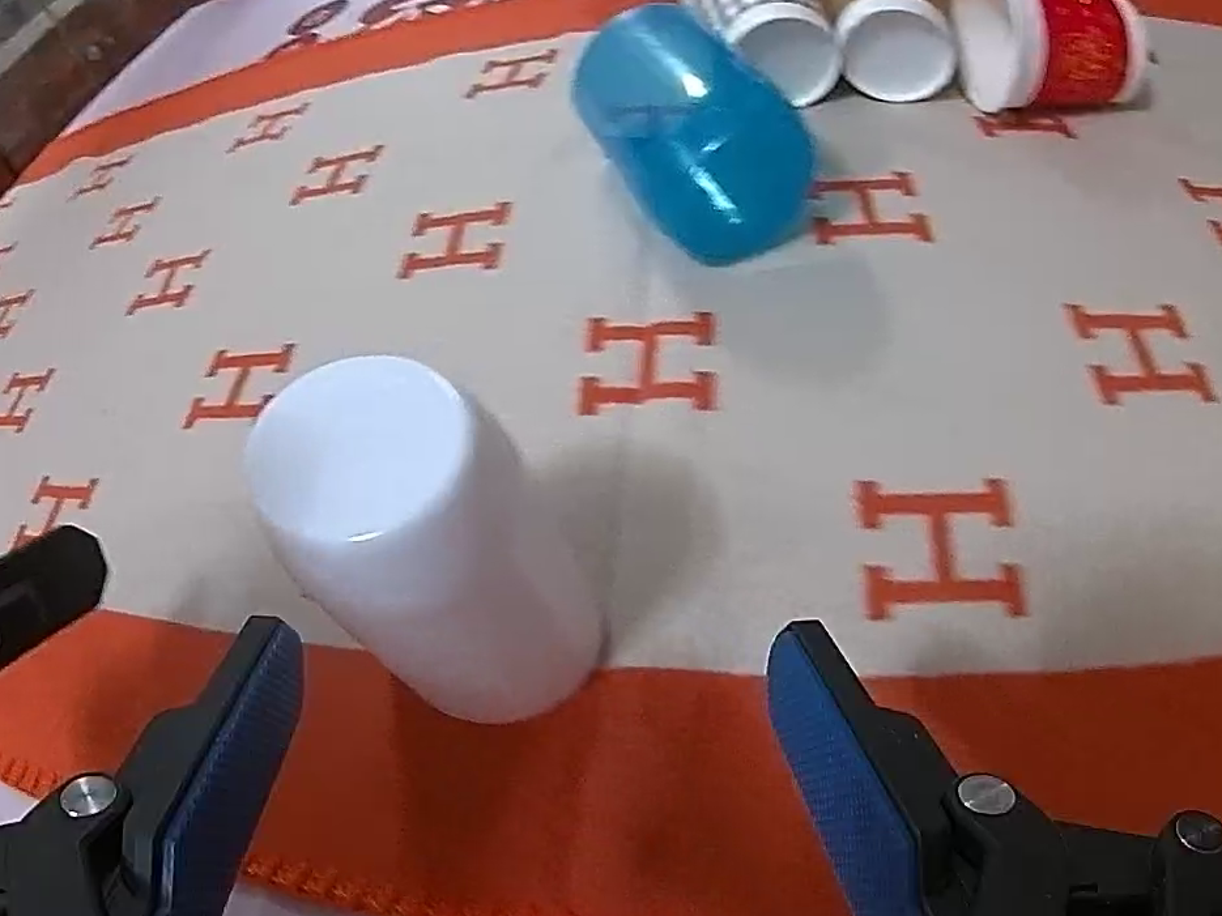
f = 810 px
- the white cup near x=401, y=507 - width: 51 mm.
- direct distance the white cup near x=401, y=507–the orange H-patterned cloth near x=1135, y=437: 218 mm.
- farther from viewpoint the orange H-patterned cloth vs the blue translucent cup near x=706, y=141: The blue translucent cup.
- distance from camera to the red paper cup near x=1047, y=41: 254 mm.
